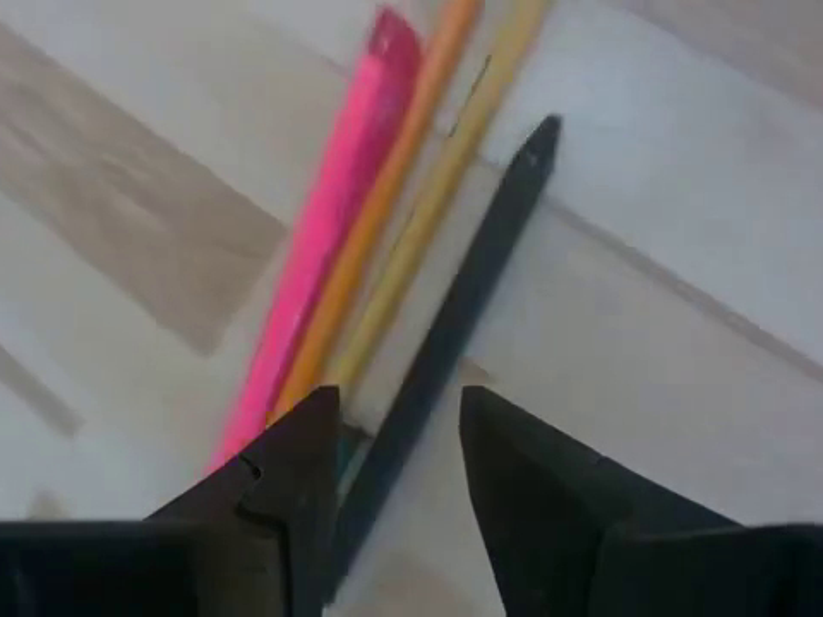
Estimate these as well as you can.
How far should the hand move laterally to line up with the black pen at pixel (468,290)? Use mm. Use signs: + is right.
20
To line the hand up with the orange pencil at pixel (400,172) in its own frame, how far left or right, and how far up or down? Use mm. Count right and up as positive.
3, 39
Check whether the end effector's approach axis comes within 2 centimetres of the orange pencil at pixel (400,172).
no
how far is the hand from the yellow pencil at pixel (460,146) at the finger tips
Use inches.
2.8
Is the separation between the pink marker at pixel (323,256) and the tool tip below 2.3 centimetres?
no
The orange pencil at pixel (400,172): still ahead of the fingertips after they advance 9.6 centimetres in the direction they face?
no
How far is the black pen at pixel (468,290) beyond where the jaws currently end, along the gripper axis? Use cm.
3.8
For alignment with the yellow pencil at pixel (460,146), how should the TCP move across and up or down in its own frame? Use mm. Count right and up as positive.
18, 46
